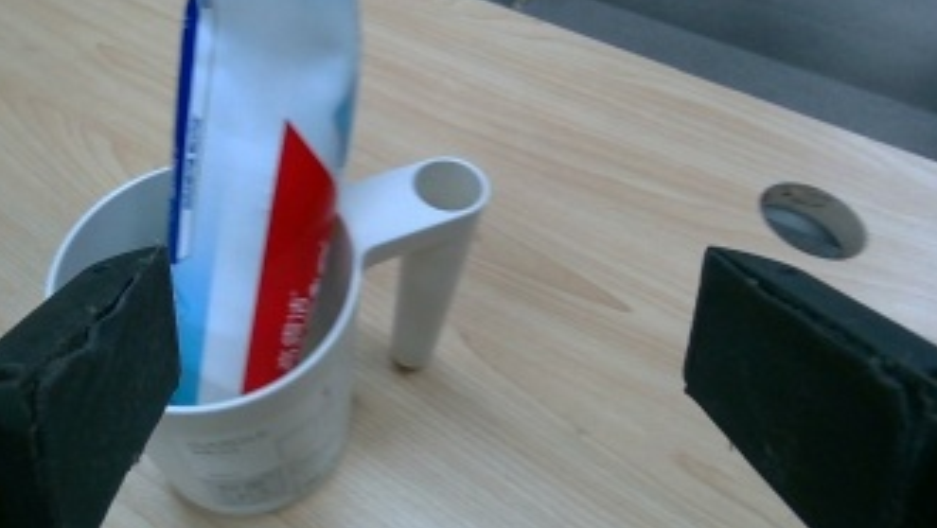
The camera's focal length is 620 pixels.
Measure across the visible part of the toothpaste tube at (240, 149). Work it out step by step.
True size ≈ 4.0 cm
Opposite edges: (177, 146), (345, 155)
Size in pixels = √((345 - 177)² + (155 - 146)²) = 168 px
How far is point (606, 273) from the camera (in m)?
0.275
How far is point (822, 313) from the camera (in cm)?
7.2
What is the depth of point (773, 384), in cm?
7.8
